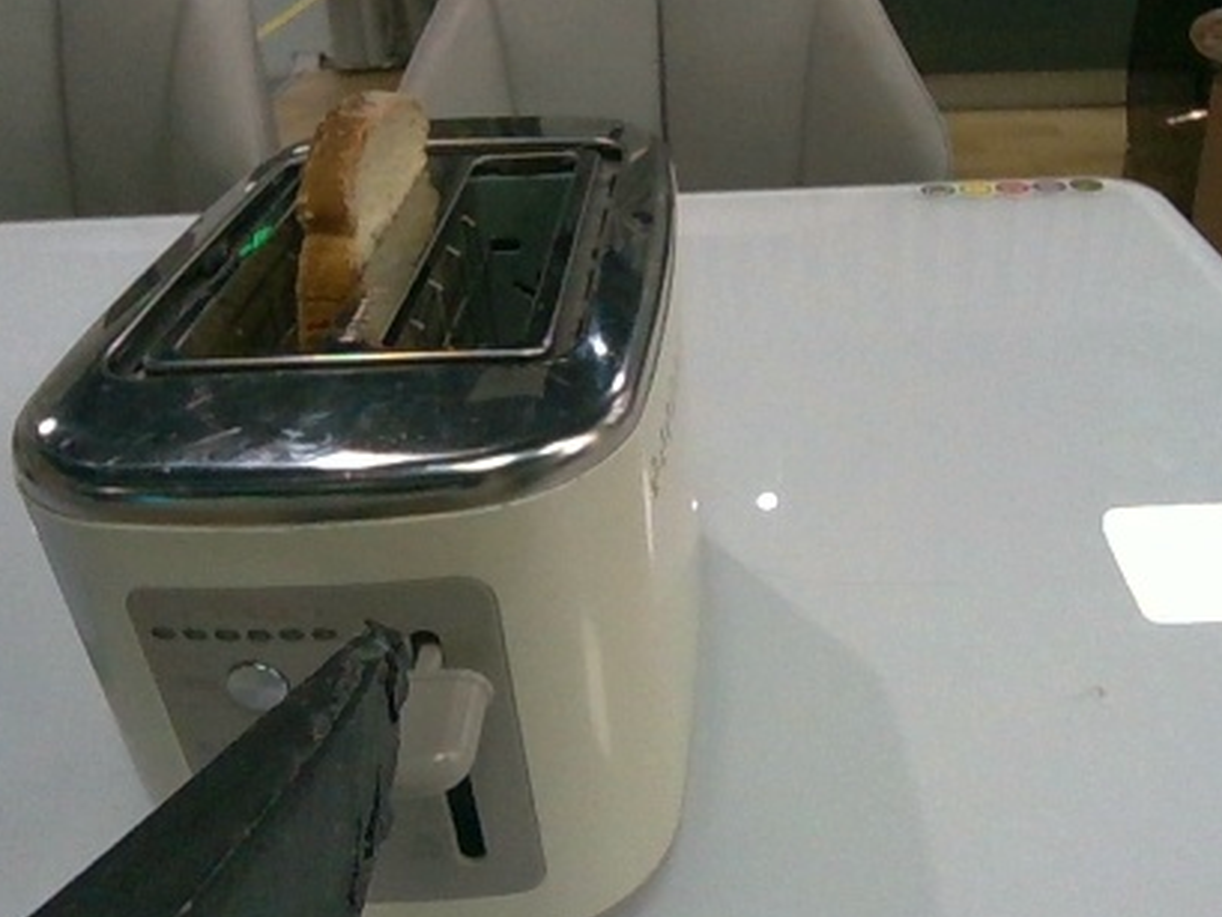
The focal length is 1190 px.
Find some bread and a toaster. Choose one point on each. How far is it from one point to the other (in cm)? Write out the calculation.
Bread: pixel (368, 147), depth: about 34.0 cm
Toaster: pixel (455, 476), depth: about 25.6 cm
Offset in the image plane: about 9.8 cm
Depth offset = 34.0 - 25.6 = 8.4 cm
Distance = sqrt(offset in the image plane^2 + depth offset^2) = sqrt(9.8^2 + 8.4^2) = 12.9 cm
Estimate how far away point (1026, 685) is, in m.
0.458
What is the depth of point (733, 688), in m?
0.459
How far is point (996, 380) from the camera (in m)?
0.651
